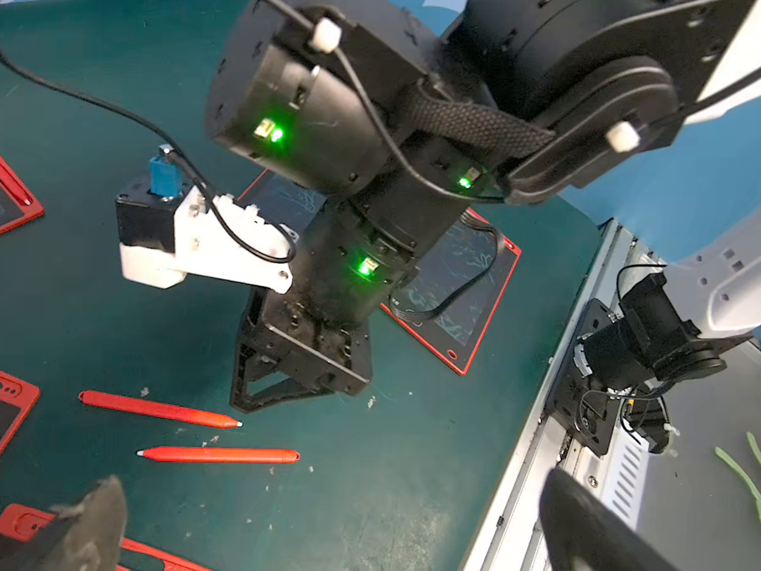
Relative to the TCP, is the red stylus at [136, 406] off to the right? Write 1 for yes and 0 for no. 0
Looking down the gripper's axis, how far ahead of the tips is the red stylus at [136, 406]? roughly 6.2in
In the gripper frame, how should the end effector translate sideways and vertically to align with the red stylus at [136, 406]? left by 5.6in / down by 5.7in
